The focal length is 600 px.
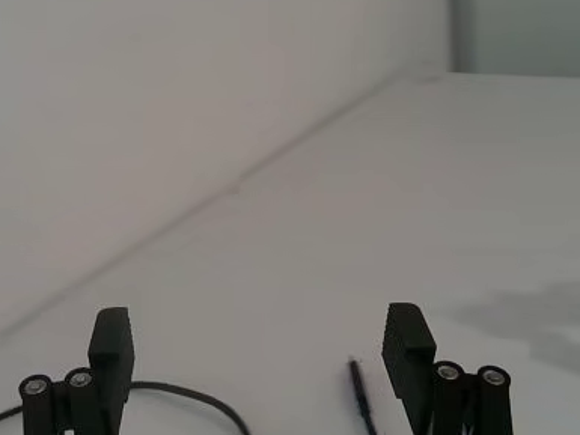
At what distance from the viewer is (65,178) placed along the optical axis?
0.47 metres

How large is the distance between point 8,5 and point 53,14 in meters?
0.04

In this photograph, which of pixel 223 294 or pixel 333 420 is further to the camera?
pixel 223 294

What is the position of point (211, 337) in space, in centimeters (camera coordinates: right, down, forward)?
(-5.5, 8.5, 41.1)

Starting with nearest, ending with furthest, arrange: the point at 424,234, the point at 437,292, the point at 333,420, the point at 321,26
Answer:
the point at 333,420 → the point at 437,292 → the point at 424,234 → the point at 321,26

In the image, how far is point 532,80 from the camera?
683 millimetres

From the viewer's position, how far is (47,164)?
46.0 cm

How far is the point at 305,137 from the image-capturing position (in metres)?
0.69

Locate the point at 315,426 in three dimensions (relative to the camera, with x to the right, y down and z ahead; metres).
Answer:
(0.014, 0.117, 0.324)

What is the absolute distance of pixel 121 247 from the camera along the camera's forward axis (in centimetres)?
53.5

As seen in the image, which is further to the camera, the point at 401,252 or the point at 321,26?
the point at 321,26

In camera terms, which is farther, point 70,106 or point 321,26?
point 321,26

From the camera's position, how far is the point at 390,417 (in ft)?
1.05

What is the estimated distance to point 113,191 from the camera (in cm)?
51.7

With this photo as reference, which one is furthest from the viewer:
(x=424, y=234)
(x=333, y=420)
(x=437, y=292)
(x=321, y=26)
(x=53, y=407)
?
(x=321, y=26)

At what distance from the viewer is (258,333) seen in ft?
1.33

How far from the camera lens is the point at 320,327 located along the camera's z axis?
1.300 ft

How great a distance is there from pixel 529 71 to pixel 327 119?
0.28 meters

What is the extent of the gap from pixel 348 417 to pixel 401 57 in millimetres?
631

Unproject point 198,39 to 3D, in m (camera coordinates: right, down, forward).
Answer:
(-0.087, -0.166, 0.567)

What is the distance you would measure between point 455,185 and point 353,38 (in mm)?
309

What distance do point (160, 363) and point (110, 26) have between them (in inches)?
10.97

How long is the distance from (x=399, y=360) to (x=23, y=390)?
0.10m
